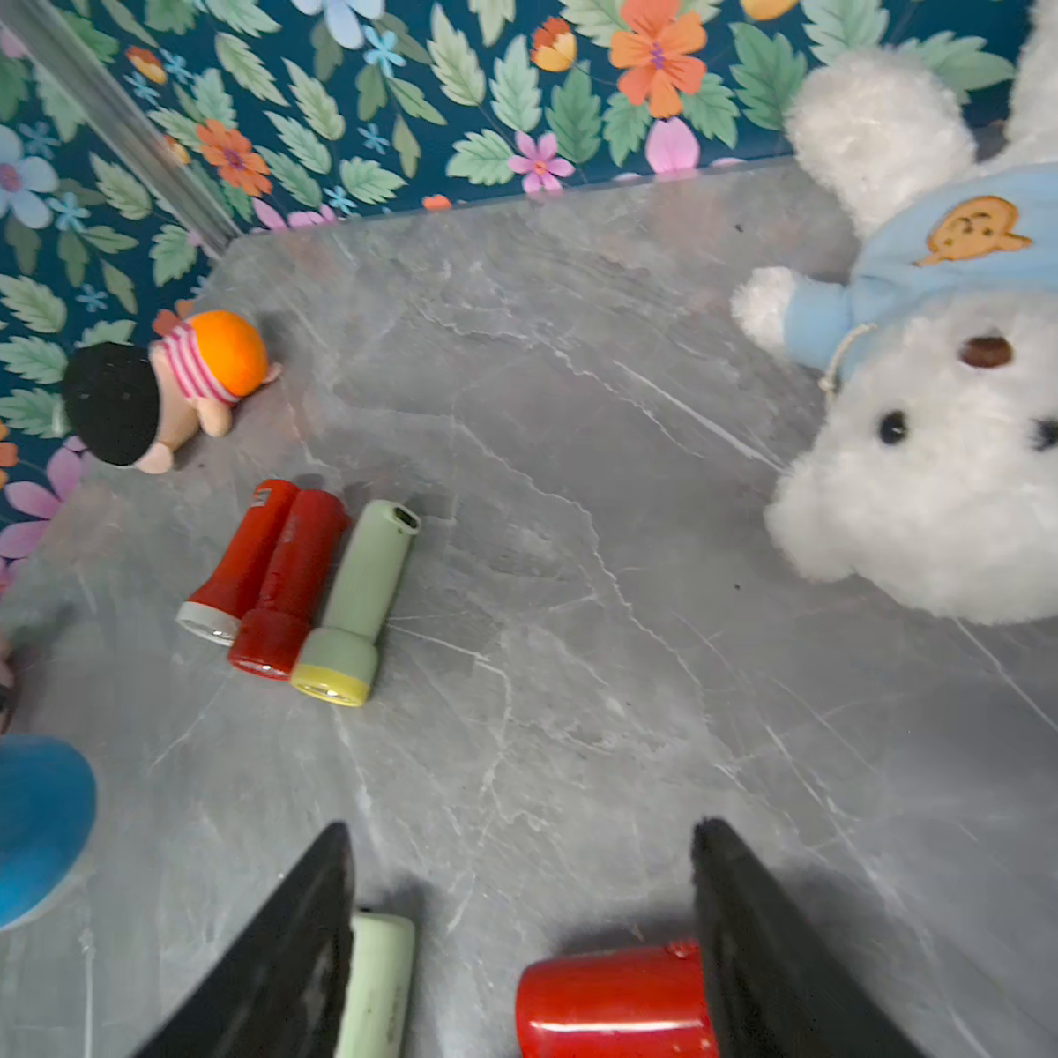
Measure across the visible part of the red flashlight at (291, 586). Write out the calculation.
True span: about 12.4 cm
Edges: (255, 673), (330, 494)
Span in pixels = sqrt((330 - 255)^2 + (673 - 494)^2) = 194 px
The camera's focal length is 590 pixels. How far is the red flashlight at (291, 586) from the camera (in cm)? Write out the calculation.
Distance = focal length * true span / span in pixels = 590 * 12.4 / 194 = 37.7 cm
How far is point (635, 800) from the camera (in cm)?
28.5
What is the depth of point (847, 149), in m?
0.324
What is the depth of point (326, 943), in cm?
8.2
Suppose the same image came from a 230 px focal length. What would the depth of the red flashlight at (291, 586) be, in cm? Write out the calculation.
Distance = focal length * true span / span in pixels = 230 * 12.4 / 194 = 14.7 cm
